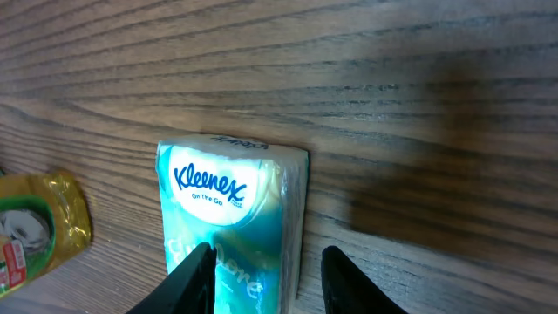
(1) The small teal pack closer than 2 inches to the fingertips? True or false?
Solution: True.
